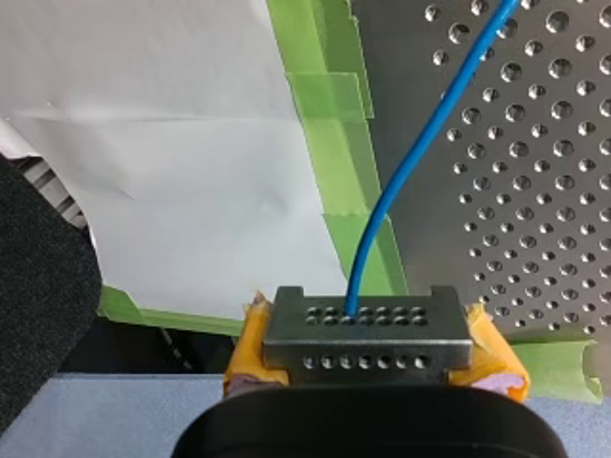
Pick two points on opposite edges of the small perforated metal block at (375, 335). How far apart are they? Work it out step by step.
True span ≈ 4.1 cm
Edges: (266, 335), (468, 335)
Span in the image = 468 - 266 = 202 px
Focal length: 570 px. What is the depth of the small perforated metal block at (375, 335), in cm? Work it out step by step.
Distance from the camera = focal length · true span / span in the image = 570 · 4.1 / 202 = 11.6 cm
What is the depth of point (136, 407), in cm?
52.1
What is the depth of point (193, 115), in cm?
34.4
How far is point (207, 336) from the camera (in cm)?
93.7
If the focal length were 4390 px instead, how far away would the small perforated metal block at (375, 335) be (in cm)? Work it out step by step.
Distance from the camera = focal length · true span / span in the image = 4390 · 4.1 / 202 = 89.1 cm
